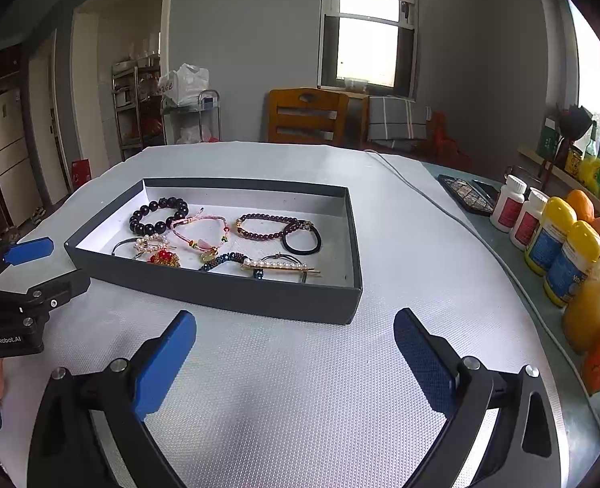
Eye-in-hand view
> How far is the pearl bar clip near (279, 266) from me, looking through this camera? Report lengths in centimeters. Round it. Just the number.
22
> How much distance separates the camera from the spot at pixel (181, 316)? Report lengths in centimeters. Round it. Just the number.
10
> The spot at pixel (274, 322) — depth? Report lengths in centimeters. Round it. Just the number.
18
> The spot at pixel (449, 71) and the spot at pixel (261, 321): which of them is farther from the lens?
spot at pixel (449, 71)
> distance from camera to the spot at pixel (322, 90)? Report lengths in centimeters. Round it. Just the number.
108
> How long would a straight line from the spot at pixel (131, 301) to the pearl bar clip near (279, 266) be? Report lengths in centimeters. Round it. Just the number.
14
